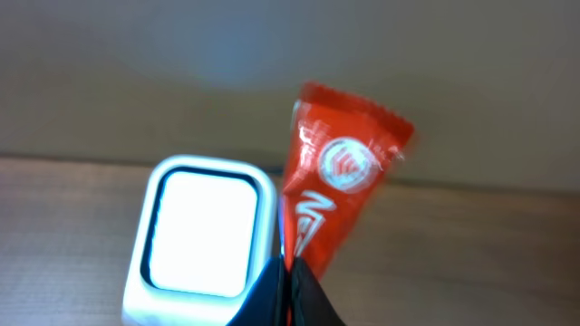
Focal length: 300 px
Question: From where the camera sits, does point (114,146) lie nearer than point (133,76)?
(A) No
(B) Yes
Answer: (A)

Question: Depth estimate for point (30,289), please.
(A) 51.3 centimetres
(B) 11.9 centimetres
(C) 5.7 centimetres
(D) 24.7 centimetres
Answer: (D)

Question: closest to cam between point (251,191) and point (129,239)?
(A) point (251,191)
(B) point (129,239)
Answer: (A)

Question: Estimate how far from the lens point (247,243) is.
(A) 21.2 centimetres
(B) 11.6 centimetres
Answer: (A)

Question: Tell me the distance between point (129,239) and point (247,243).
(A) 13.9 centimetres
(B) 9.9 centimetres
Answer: (A)

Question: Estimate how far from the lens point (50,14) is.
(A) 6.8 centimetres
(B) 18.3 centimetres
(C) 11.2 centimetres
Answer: (B)

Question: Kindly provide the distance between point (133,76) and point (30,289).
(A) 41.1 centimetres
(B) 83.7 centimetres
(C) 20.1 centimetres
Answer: (C)

